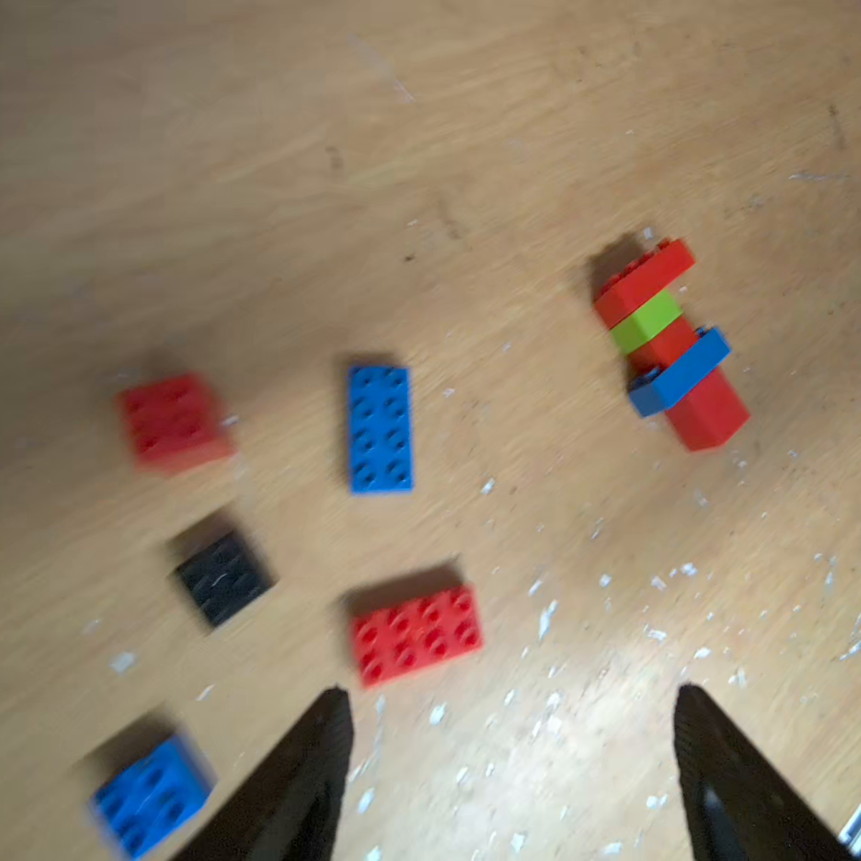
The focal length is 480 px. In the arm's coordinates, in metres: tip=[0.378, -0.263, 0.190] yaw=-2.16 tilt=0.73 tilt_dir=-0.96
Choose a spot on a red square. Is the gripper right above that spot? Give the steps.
Red square: at (177, 435)
Spot straight below the gripper: (401, 604)
Offset right in the image ≈ -0.100 m
Offset up in the image ≈ 0.073 m
Image right, in the arm's axes = (cos(yaw), sin(yaw)) = (cos(-2.16), sin(-2.16)) = (-0.556, -0.831)
Image up, in the arm's axes = (-sin(yaw), cos(yaw)) = (0.831, -0.556)
Move = offset right * image right + offset up * image up = -0.100 * (-0.556, -0.831) + 0.073 * (0.831, -0.556) = (0.116, 0.043) m
Goal = tip + move = (0.378, -0.263) + (0.116, 0.043) = (0.494, -0.220) m
Length of the move = sqrt(0.116^2 + 0.043^2) = 0.124 m
Lined up (within 0.02 m)? 0.124 >= 0.02, so no
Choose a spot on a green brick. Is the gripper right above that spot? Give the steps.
Green brick: at (641, 327)
Spot straight below the gripper: (401, 604)
Offset right in the image ≈ 0.139 m
Offset up in the image ≈ 0.150 m
Image right, in the arm's axes = (cos(yaw), sin(yaw)) = (cos(-2.16), sin(-2.16)) = (-0.556, -0.831)
Image up, in the arm's axes = (-sin(yaw), cos(yaw)) = (0.831, -0.556)
Move = offset right * image right + offset up * image up = 0.139 * (-0.556, -0.831) + 0.150 * (0.831, -0.556) = (0.047, -0.199) m
Goal = tip + move = (0.378, -0.263) + (0.047, -0.199) = (0.425, -0.462) m
Length of the move = sqrt(0.047^2 + (-0.199)^2) = 0.204 m
Lined up (within 0.02 m)? 0.204 >= 0.02, so no
